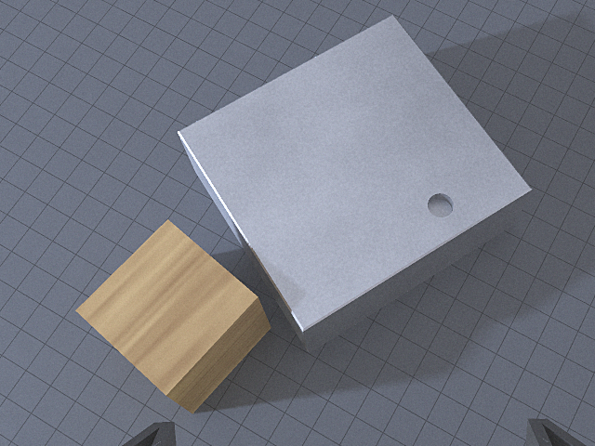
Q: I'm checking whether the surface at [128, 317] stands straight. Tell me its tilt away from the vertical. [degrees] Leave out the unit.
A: 90
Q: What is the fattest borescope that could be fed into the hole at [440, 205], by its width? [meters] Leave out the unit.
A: 0.007
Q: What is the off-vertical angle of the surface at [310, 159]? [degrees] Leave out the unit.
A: 90
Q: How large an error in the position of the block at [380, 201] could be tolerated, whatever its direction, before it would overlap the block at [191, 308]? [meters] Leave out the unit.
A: 0.005
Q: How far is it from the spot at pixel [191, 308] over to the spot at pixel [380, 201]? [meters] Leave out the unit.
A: 0.057
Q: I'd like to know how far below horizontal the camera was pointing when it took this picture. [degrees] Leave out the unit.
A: 68
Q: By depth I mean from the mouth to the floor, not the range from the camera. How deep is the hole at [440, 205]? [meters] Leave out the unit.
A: 0.004
